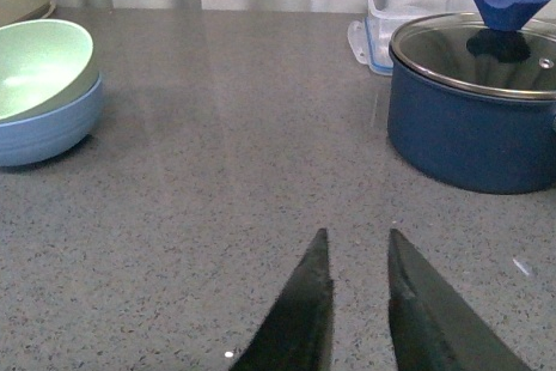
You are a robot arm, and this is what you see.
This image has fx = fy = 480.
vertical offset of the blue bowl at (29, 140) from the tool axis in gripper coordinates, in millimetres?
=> down by 114 mm
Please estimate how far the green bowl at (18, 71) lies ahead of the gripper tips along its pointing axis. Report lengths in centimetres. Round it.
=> 33 cm
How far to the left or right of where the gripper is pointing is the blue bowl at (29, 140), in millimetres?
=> left by 220 mm
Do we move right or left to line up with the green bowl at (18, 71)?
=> left
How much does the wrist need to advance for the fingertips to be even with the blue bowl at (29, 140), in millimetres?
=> 230 mm
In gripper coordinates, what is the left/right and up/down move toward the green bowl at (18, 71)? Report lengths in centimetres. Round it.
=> left by 28 cm; down by 10 cm
